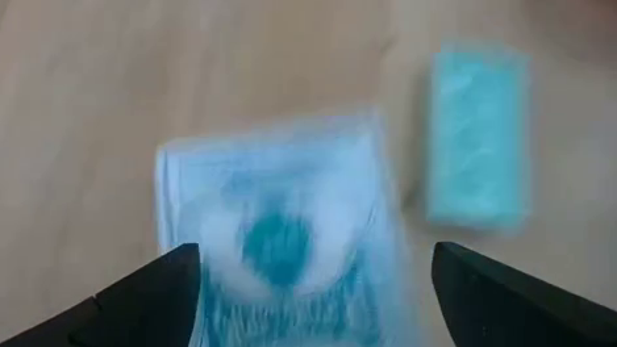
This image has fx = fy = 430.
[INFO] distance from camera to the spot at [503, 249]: 15.3 cm
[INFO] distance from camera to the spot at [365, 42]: 16.7 cm
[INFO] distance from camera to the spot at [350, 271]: 11.9 cm
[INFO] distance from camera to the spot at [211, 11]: 15.7 cm
